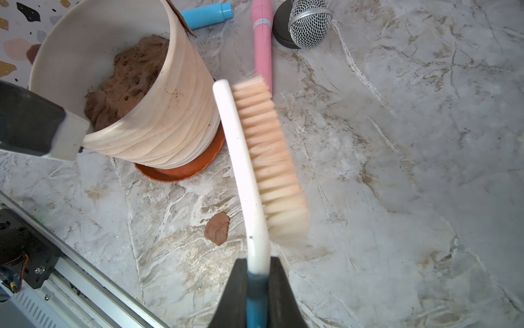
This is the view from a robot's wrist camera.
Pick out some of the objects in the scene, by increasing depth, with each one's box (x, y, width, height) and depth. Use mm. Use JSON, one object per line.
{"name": "silver mesh microphone", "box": [288, 0, 45, 48], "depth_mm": 209}
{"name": "white plant pot", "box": [29, 0, 191, 169], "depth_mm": 226}
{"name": "brown soil", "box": [84, 35, 85, 96], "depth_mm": 271}
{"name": "brown clay piece", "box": [204, 212, 26, 34], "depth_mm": 311}
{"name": "orange plant saucer", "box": [135, 123, 90, 60], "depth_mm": 330}
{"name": "pink marker", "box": [251, 0, 22, 93], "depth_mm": 352}
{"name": "blue marker", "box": [181, 3, 52, 27], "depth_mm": 404}

